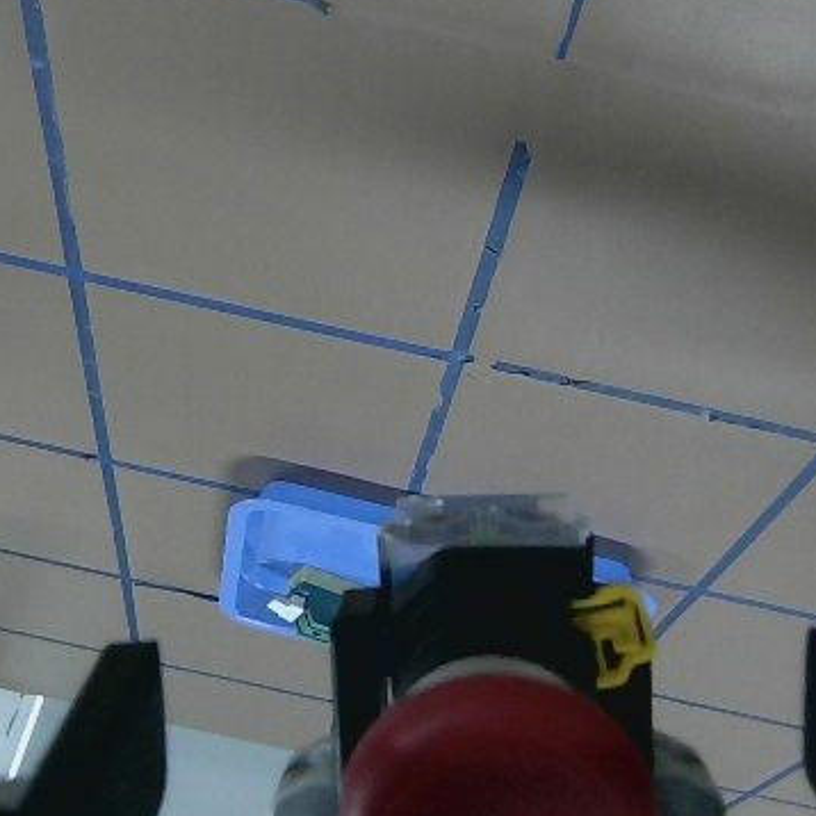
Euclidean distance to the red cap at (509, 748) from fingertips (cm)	3.5
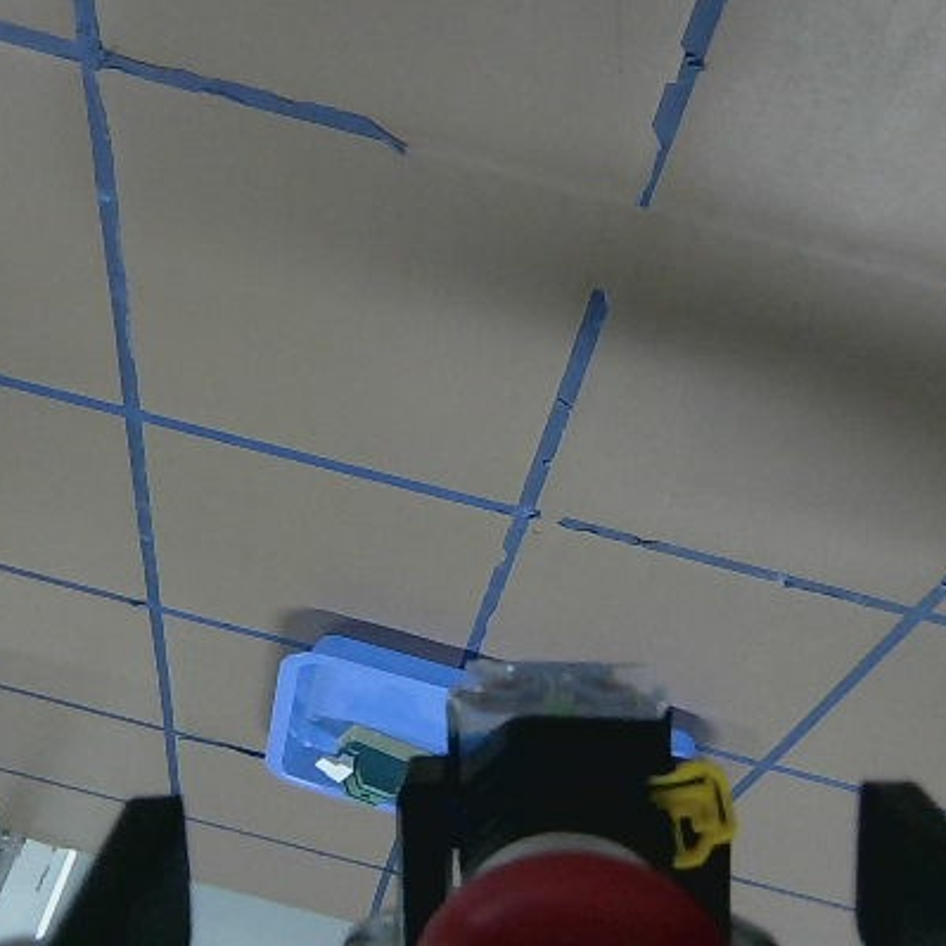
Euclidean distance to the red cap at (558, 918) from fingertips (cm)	3.6
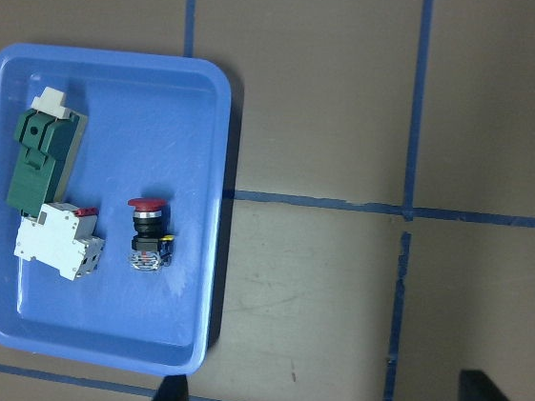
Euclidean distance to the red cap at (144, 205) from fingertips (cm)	34.6
